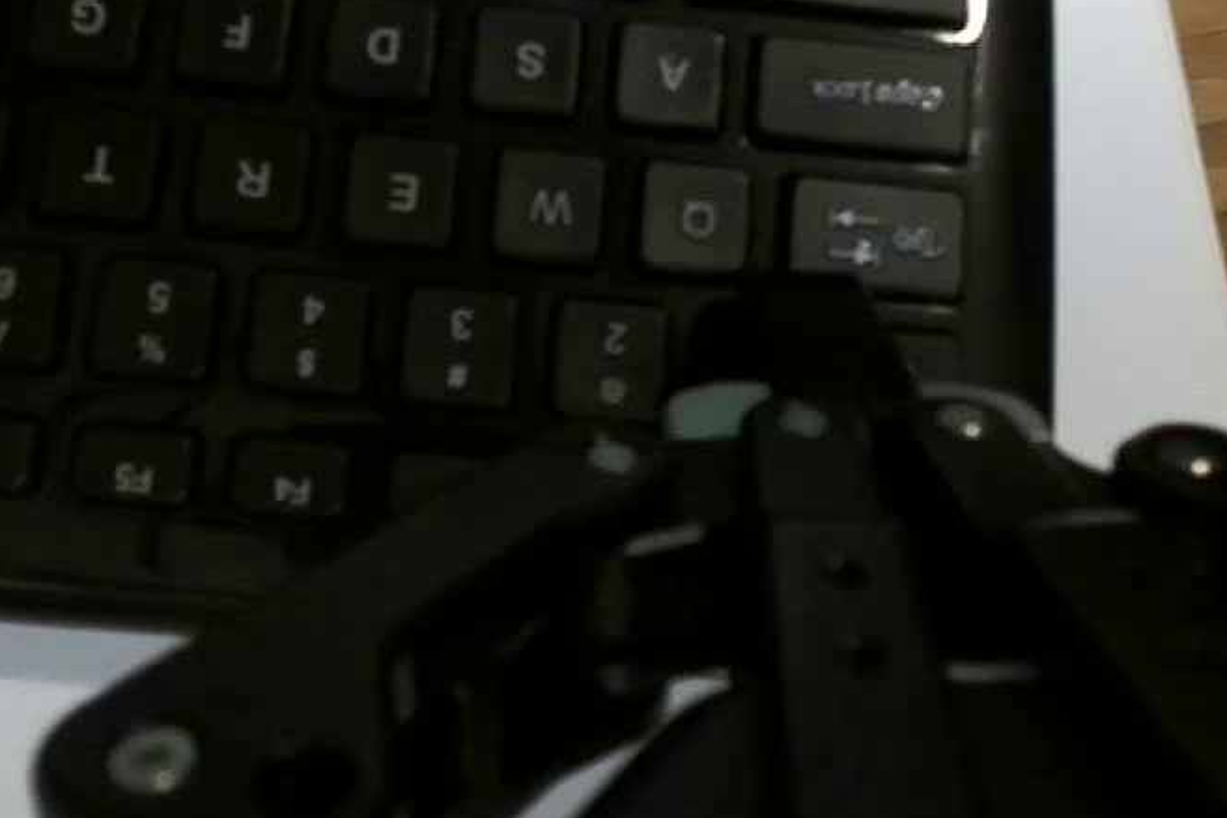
> What's the minimum gripper opening that fits around the key at (854,98)?
Approx. 1.4 cm
> What is the length of the key at (854,98) at its widest or tallest, whichever is longer?
Approx. 2.8 cm
> Give the 3D distance separating the key at (854,98) and the keyboard at (124,45).
Approx. 9.5 cm
